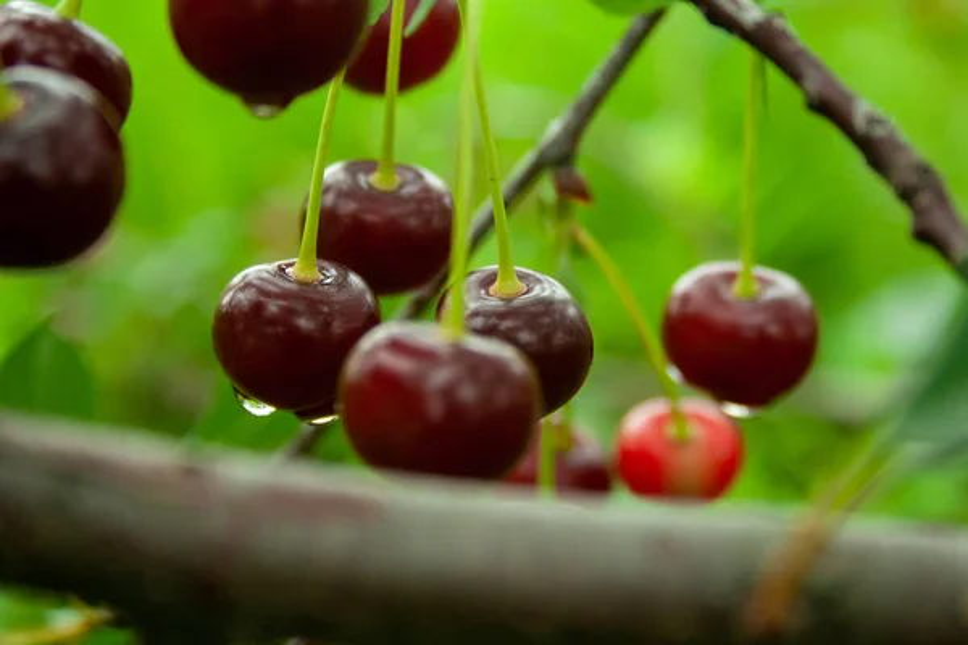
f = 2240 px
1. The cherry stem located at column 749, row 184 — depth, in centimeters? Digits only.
31
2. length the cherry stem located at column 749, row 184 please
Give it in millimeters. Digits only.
34
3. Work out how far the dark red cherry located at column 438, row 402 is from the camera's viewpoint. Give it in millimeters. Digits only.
215
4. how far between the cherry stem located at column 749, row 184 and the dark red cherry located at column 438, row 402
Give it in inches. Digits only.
4
